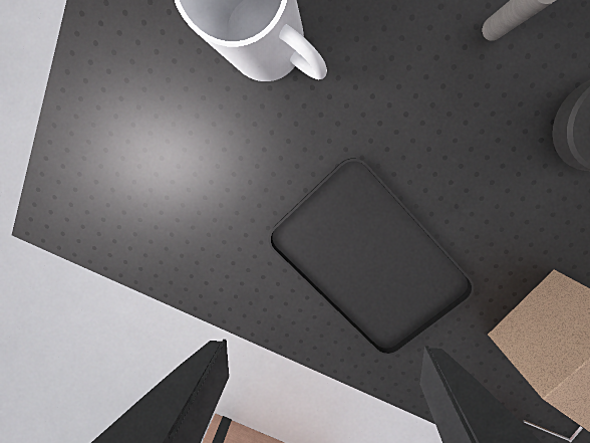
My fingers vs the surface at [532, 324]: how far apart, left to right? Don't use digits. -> Two hundred sixteen millimetres right
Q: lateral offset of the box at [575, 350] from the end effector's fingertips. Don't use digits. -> Two hundred twenty millimetres right
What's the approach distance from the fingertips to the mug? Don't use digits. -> Two hundred three millimetres
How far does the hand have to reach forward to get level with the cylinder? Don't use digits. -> One hundred fifty millimetres
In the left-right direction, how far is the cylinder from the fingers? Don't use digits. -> One hundred forty-five millimetres right
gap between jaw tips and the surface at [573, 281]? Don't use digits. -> Three hundred eleven millimetres
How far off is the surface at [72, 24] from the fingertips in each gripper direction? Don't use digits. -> Two hundred forty-eight millimetres left, then one hundred ninety-four millimetres up, then two hundred seven millimetres forward
